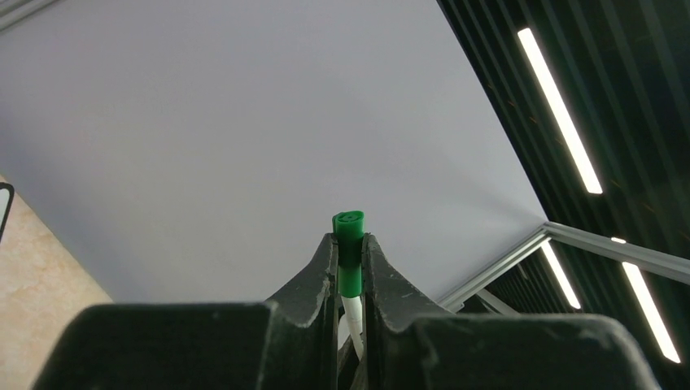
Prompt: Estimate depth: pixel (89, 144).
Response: The camera is separated from pixel (89, 144) by 71.3 cm.

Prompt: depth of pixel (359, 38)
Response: The depth of pixel (359, 38) is 78.4 cm.

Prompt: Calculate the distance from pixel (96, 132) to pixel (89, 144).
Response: In the real scene, pixel (96, 132) and pixel (89, 144) are separated by 2.8 cm, point to point.

